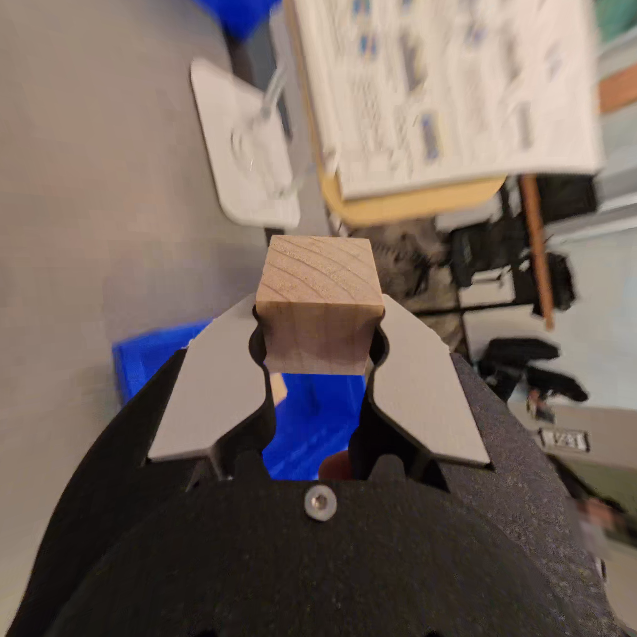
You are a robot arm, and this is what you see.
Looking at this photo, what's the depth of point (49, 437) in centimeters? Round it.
roughly 23cm
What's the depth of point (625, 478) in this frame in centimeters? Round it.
roughly 451cm
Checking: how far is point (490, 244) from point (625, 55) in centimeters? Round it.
roughly 215cm
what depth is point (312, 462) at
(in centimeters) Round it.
roughly 35cm
